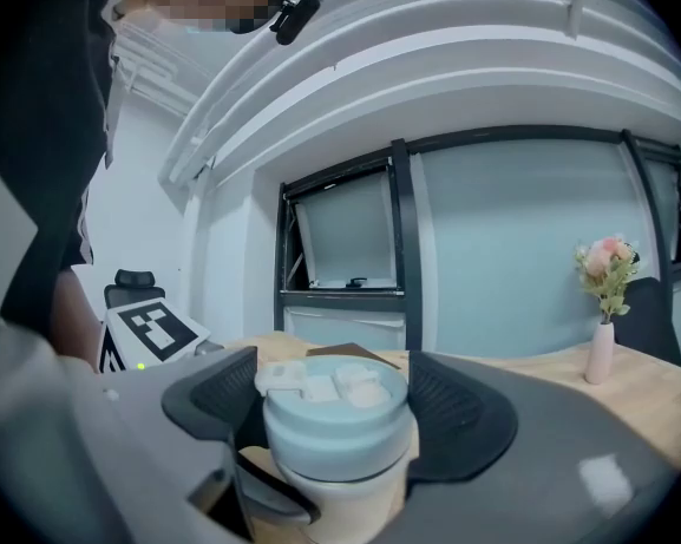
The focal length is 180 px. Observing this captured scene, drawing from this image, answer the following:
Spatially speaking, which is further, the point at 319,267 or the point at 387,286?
the point at 319,267

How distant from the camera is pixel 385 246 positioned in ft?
3.80

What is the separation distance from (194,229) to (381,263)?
155.3cm

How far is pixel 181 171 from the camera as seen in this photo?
119.7 centimetres

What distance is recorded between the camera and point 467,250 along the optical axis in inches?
31.13

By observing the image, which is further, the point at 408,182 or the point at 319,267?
the point at 319,267

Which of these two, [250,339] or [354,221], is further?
[354,221]

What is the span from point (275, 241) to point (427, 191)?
107.4 centimetres

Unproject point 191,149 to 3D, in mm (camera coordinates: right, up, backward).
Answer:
(-1343, 1116, -1114)

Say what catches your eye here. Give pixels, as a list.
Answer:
- pale blue lid [332,427]

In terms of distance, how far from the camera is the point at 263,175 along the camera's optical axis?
116.3cm

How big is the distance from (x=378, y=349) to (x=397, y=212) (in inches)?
29.84

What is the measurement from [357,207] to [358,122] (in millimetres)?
545

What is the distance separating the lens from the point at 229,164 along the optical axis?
124.7 cm

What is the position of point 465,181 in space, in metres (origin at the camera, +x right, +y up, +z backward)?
(0.682, 0.485, -0.794)

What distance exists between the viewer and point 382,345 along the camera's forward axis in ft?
3.13

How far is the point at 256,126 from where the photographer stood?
959 millimetres

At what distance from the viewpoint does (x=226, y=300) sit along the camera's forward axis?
1130 millimetres
